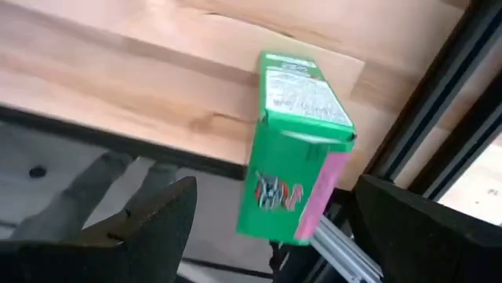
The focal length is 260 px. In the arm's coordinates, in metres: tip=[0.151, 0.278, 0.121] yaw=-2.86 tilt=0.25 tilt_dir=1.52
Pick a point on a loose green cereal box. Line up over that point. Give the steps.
Loose green cereal box: pixel (302, 150)
Where the gripper would land: (280, 177)
Offset right in the picture ≈ 0.008 m
Offset up in the picture ≈ 0.014 m
Picture right, in the arm's axes = (cos(yaw), sin(yaw)) = (cos(-2.86), sin(-2.86)) = (-0.961, -0.278)
Picture up, in the arm's axes = (-sin(yaw), cos(yaw)) = (0.278, -0.961)
Move = offset right · picture right + offset up · picture up = 0.008 · (-0.961, -0.278) + 0.014 · (0.278, -0.961) = (-0.004, -0.016) m
New position = tip + move = (0.151, 0.278) + (-0.004, -0.016) = (0.147, 0.262) m
Distance to move = √((-0.004)² + (-0.016)²) = 0.016 m
Lined up before moving (within 0.02 m)? 0.016 < 0.02, so yes
